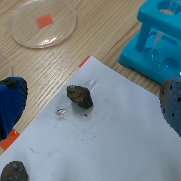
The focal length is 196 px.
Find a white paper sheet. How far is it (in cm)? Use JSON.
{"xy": [129, 157], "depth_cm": 17.2}
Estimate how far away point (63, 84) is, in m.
0.215
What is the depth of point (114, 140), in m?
0.180
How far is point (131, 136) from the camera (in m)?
0.181
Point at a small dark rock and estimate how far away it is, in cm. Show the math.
Pixel: (79, 96)
Endpoints: (67, 93), (91, 99)
Size in the image = sqrt((91 - 67)^2 + (99 - 93)^2) = 25 px
Real size ≈ 2.5 cm
Distance from the camera = focal length * real size / size in the image = 196 * 2.5 / 25 = 19.6 cm
